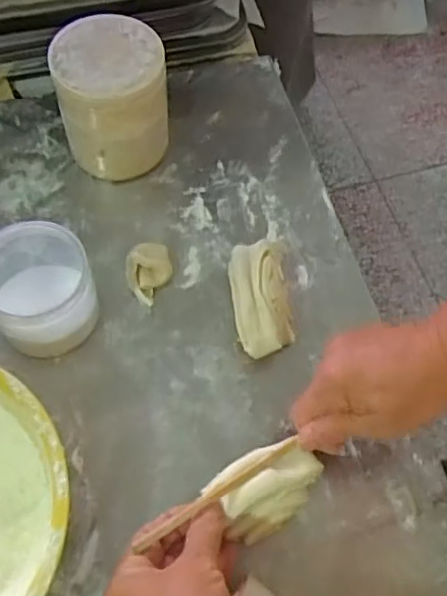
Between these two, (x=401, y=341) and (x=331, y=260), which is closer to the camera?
(x=401, y=341)

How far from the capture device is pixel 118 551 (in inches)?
19.19

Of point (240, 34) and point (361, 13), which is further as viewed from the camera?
point (361, 13)

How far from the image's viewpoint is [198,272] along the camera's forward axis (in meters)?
0.58

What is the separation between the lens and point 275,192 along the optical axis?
2.021 feet

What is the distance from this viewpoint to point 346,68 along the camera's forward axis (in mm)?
1722

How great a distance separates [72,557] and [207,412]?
14.2cm

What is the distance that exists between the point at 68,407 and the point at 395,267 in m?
1.09

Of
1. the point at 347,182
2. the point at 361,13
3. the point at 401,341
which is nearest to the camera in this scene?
the point at 401,341

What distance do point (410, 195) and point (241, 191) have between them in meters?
1.05

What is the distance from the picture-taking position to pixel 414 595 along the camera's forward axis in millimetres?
489

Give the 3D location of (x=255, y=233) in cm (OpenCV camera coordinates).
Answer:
(3.0, -6.1, 59.6)

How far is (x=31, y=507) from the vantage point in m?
0.46

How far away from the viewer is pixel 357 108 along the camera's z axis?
5.428 feet

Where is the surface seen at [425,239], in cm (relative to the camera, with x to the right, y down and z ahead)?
(48.0, -14.1, 151.5)

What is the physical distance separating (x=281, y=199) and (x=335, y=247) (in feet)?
0.23

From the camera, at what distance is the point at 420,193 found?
156.0cm

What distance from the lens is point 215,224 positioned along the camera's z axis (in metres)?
0.60

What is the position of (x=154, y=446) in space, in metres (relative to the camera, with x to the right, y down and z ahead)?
(-0.054, 0.115, 0.516)

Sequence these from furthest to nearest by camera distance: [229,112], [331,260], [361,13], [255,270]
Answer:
[361,13] → [229,112] → [331,260] → [255,270]

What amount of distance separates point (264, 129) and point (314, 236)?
13.8cm

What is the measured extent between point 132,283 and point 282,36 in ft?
3.40

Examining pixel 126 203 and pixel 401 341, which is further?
pixel 126 203
